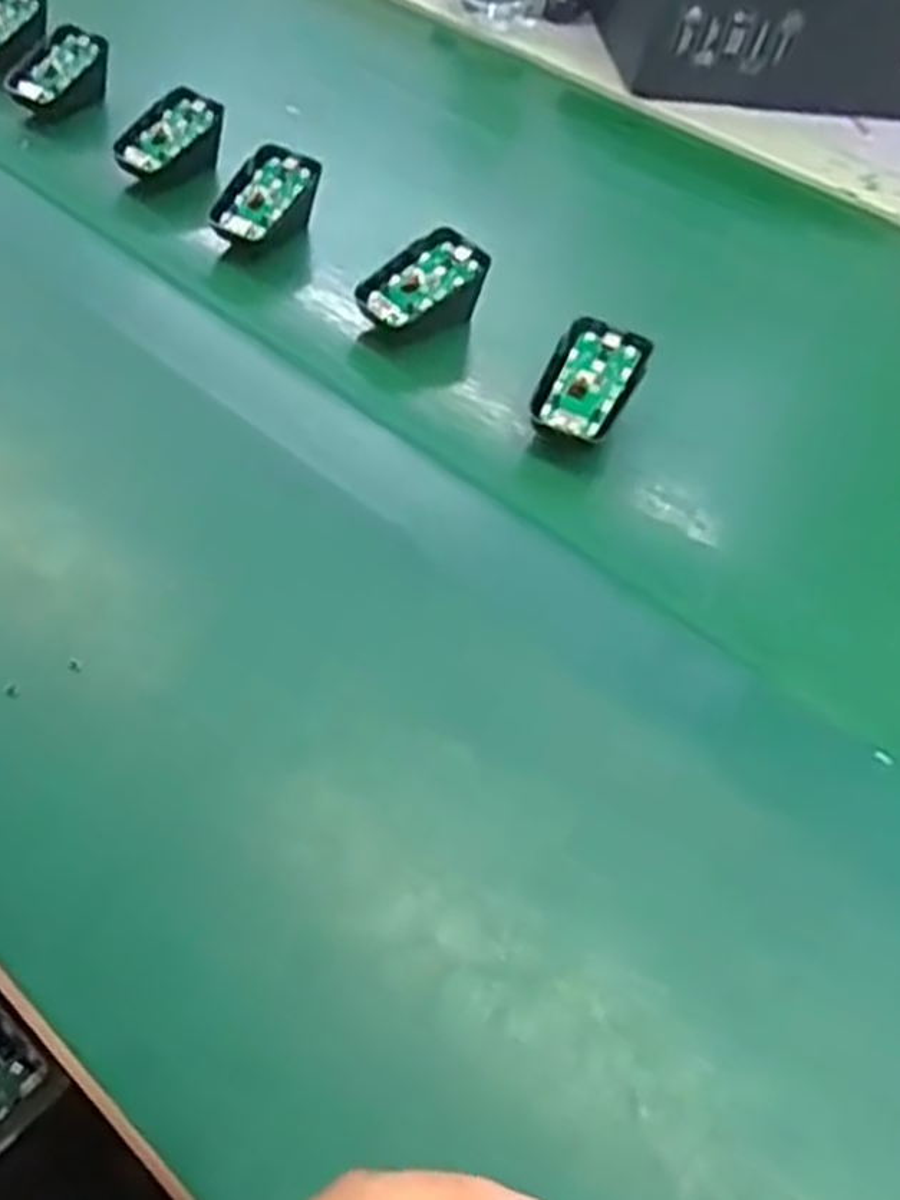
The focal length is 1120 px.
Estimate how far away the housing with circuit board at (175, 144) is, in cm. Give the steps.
Opposite edges: (220, 103), (139, 183)
Actual size ≈ 7.2 cm
Size in the image = √((220 − 139)² + (183 − 103)²) = 114 px
Distance = focal length × actual size ÷ size in the image = 1120 × 7.2 ÷ 114 = 70.7 cm
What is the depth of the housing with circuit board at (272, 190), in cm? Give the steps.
Opposite edges: (283, 147), (246, 249)
Actual size ≈ 6.4 cm
Size in the image = √((283 − 246)² + (249 − 147)²) = 109 px
Distance = focal length × actual size ÷ size in the image = 1120 × 6.4 ÷ 109 = 65.8 cm
